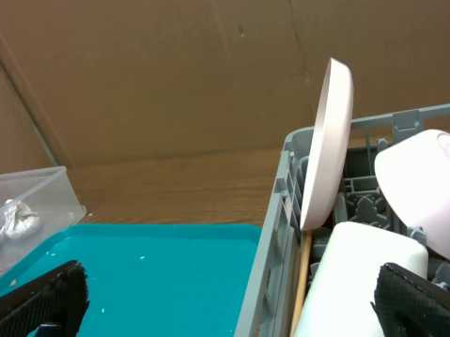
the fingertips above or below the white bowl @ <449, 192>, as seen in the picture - Below
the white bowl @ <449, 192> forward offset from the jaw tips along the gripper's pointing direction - 12.6 cm
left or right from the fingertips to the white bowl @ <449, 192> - Right
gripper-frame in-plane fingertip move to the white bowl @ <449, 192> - Right by 16.3 cm; down by 4.0 cm
